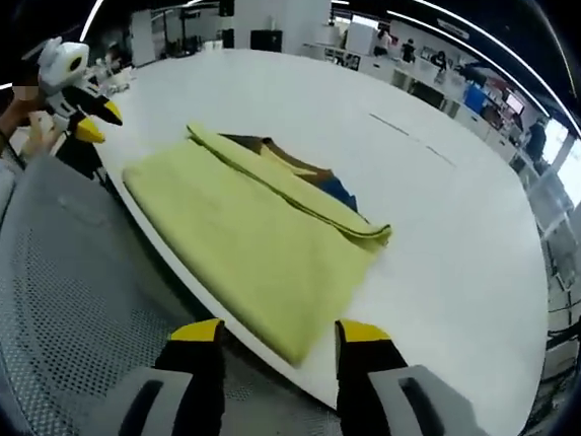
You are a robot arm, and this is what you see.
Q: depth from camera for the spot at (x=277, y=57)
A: ~95.0 centimetres
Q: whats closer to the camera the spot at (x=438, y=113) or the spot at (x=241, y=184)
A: the spot at (x=241, y=184)
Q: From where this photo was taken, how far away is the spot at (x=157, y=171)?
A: ~28.9 centimetres
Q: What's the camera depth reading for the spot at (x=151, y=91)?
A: ~56.9 centimetres
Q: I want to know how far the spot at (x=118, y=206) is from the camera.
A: ~25.4 centimetres
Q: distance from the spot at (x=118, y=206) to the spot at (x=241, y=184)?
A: ~20.3 centimetres
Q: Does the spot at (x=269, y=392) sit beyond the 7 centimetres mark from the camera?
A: yes
